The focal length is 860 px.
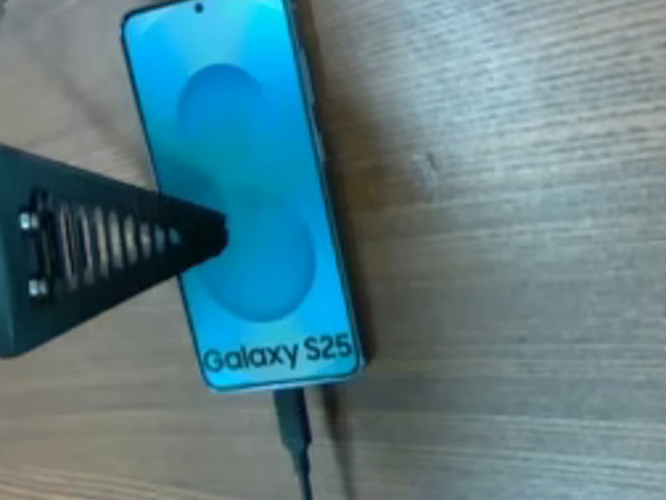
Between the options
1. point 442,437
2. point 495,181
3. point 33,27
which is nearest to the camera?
point 495,181

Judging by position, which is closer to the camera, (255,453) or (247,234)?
(247,234)

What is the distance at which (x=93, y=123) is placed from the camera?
0.405m

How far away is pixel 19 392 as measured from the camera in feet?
1.634

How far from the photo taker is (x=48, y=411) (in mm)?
483

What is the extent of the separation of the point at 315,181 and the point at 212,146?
0.134 feet

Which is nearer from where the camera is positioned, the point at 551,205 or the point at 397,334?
the point at 551,205

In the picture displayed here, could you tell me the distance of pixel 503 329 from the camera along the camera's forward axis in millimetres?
279

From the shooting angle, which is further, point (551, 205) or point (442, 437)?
point (442, 437)

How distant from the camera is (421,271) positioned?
29.7 cm

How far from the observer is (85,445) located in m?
0.465

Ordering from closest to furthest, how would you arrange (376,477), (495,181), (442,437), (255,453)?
(495,181), (442,437), (376,477), (255,453)

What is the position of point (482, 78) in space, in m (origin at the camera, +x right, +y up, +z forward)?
(0.047, 0.054, 0.267)

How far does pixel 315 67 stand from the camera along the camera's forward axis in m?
0.312

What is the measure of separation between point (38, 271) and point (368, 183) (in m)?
0.110

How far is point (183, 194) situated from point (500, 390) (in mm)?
135

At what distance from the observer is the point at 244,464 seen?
0.382m

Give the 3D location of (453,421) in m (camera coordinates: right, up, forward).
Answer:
(0.043, -0.061, 0.300)

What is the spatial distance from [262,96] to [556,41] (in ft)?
0.362

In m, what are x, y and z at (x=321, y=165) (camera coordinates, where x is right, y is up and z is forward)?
(-0.003, 0.030, 0.311)

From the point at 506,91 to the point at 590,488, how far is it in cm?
13.0

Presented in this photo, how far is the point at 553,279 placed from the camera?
263 millimetres

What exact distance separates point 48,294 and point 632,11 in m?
0.199
